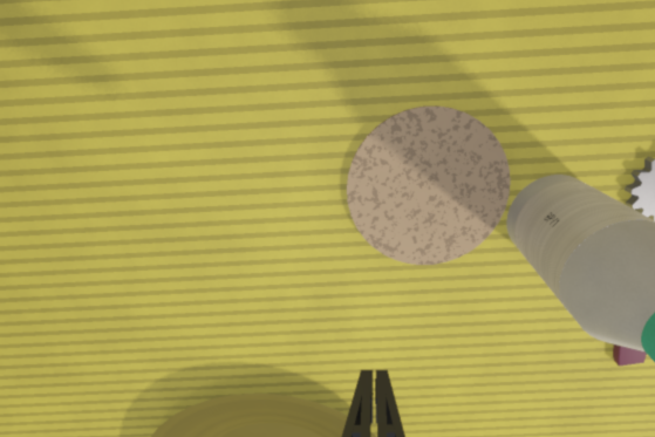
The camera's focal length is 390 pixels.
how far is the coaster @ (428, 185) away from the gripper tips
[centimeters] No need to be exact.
13
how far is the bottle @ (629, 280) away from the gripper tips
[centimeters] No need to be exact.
10
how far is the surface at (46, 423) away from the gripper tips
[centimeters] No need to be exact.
33
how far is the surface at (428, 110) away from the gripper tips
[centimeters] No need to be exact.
15
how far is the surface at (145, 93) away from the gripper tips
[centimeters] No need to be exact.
20
